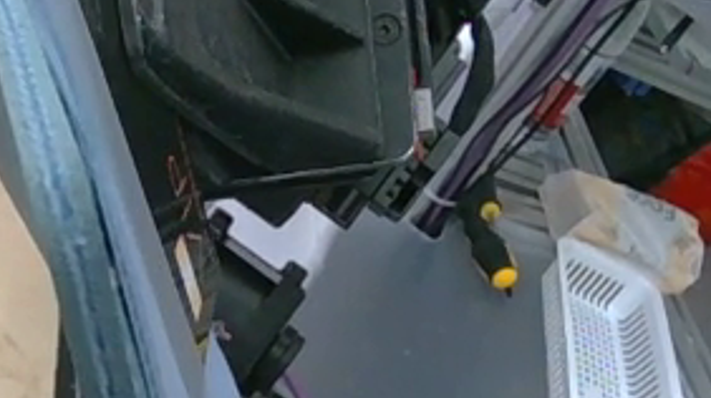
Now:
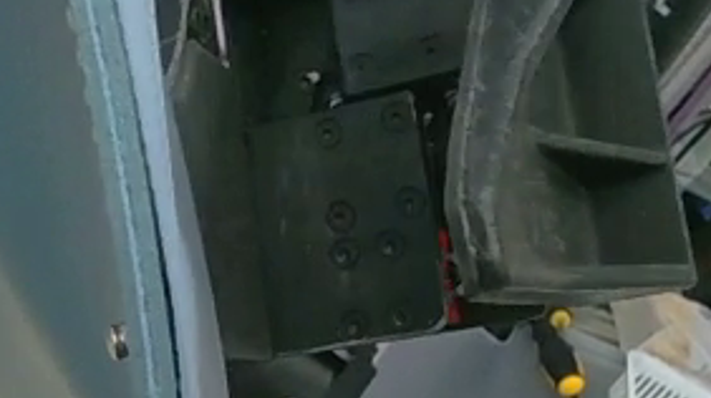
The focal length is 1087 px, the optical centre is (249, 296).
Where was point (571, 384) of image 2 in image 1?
[504, 276]
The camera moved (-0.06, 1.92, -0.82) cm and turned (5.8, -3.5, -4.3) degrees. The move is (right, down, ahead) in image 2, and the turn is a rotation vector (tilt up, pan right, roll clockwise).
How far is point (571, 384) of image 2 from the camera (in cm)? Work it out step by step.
Same point in image 1: (504, 276)
Lens distortion: small
With the camera's turn undone = (504, 276) rotated by (-5.8, 3.5, 4.3) degrees = (573, 409)
Shift in y = 409 − 384 = 25 px
Pixels from centre = 409 − 296 = 113 px
Depth = (focal length × move down − pixels from centre × move ahead) ÷ shift = (1087 × 1.92 − 113 × (-0.82)) ÷ 25 = (2087.04 − (-92.66)) ÷ 25 = 2179.7 ÷ 25 = 87.2 cm
